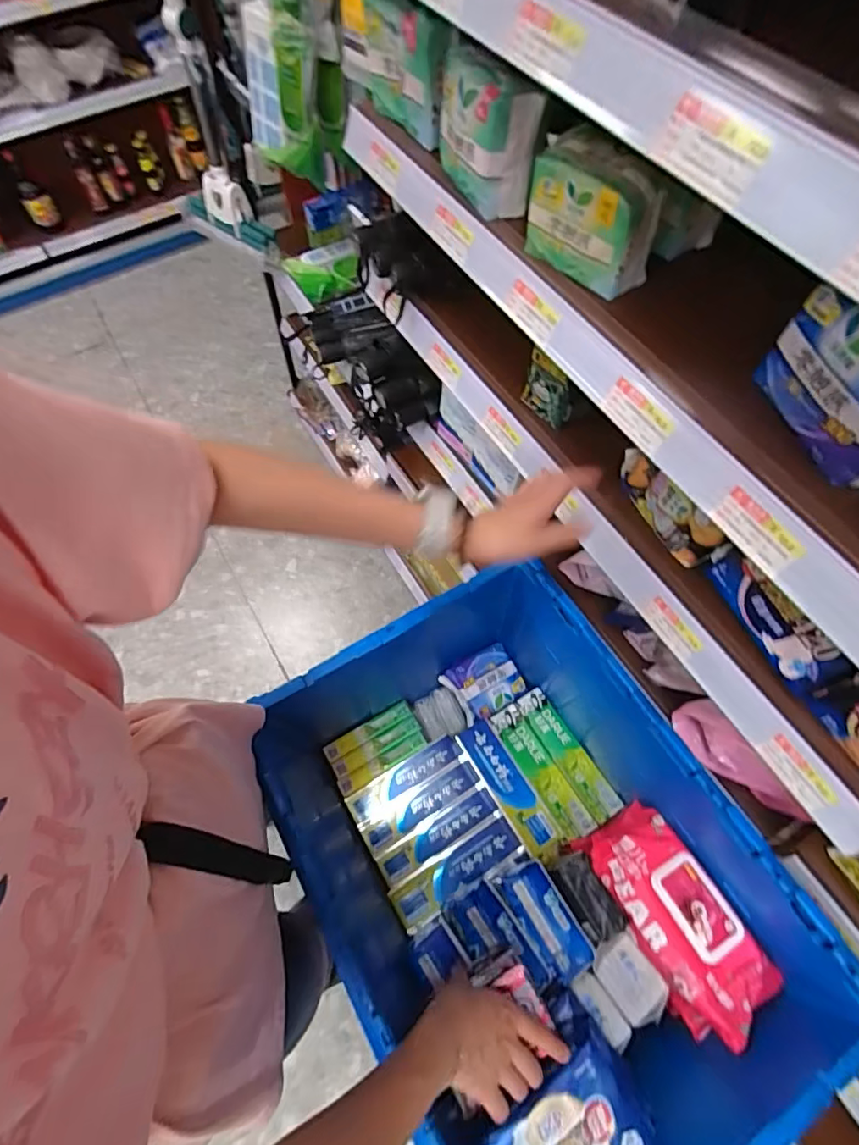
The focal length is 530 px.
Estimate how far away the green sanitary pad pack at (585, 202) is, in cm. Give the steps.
Edge pixels: (594, 129), (594, 294)
True size: about 13.5 cm
Size in the image = 294 - 129 = 165 px
Distance from the camera = focal length * true size / size in the image = 530 * 13.5 / 165 = 43.4 cm
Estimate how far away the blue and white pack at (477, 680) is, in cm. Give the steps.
Edge pixels: (457, 701), (514, 663)
True size: about 11.1 cm
Size in the image = sqrt((514 - 457)^2 + (701 - 663)^2) = 69 px
Distance from the camera = focal length * true size / size in the image = 530 * 11.1 / 69 = 85.3 cm
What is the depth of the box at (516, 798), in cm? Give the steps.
Edge pixels: (470, 726), (551, 851)
True size: about 21.7 cm
Size in the image = sqrt((551 - 470)^2 + (851 - 726)^2) = 149 px
Distance from the camera = focal length * true size / size in the image = 530 * 21.7 / 149 = 77.2 cm
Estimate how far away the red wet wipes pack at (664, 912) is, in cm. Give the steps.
Edge pixels: (590, 833), (747, 1048)
True size: about 31.0 cm
Size in the image = sqrt((747 - 590)^2 + (1048 - 833)^2) = 266 px
Distance from the camera = focal length * true size / size in the image = 530 * 31.0 / 266 = 61.8 cm
